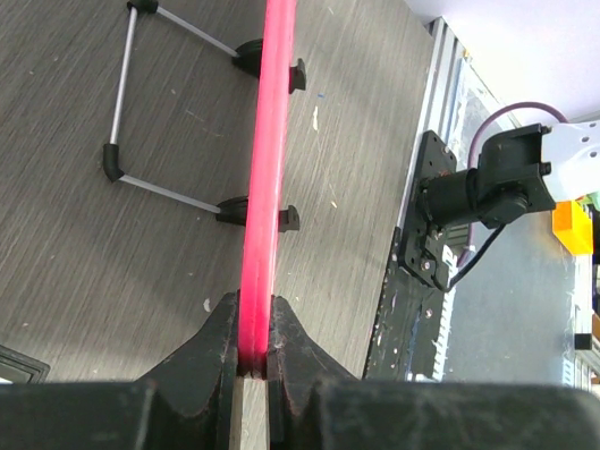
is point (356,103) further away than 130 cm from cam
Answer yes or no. no
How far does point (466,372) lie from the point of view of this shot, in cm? 61.5
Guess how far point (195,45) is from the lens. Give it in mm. 413
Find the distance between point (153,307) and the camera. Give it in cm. 33.9
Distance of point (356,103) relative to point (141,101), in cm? 27.4
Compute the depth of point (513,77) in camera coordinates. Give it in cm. 82.2
